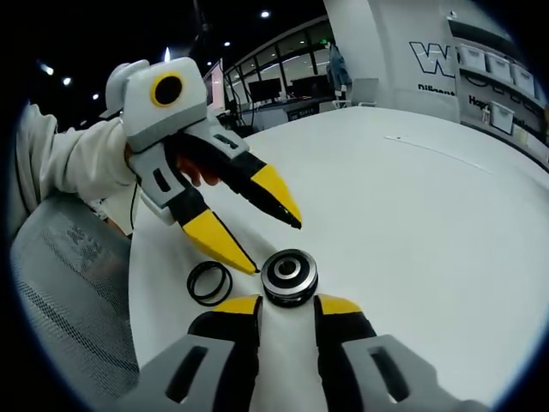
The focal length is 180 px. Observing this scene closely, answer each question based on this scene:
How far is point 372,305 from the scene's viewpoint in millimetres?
104

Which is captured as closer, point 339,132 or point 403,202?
point 403,202

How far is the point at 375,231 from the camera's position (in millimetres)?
158

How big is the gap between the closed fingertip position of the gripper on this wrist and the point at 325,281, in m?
0.030

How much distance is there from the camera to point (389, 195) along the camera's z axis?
0.195m

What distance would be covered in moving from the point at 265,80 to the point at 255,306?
2905 mm

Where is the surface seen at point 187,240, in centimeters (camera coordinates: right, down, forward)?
(-12.3, 3.9, 20.9)

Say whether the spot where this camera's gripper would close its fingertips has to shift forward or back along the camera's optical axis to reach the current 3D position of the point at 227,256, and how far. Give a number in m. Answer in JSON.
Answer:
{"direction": "back", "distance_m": 0.027}

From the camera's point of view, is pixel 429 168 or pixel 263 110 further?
pixel 263 110

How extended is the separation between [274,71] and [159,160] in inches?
186.65

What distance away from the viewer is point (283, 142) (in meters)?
0.463

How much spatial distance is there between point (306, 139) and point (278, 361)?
1.491 ft

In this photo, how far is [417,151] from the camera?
28.2 centimetres

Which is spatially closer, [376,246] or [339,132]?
[376,246]

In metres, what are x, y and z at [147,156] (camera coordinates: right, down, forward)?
(-0.105, -0.042, 0.108)

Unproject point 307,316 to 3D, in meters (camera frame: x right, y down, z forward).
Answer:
(0.017, 0.074, 0.111)

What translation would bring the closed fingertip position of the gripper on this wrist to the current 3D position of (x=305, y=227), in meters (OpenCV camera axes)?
(0.019, -0.044, 0.059)

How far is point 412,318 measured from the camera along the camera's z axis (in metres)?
0.084

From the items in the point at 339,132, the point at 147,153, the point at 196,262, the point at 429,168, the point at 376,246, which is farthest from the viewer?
the point at 339,132

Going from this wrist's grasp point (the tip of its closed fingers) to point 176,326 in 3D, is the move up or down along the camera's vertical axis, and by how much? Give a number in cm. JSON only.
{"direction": "down", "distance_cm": 3.9}

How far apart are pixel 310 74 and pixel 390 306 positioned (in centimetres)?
408.1

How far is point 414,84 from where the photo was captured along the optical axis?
1.354 metres

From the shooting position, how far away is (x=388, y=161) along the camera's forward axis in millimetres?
264

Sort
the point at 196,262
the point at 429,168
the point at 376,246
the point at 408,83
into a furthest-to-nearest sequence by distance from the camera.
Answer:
the point at 408,83 → the point at 429,168 → the point at 196,262 → the point at 376,246

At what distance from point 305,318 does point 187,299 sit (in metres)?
0.108

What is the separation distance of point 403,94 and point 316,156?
950 mm

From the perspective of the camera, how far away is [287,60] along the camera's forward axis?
120.06 inches
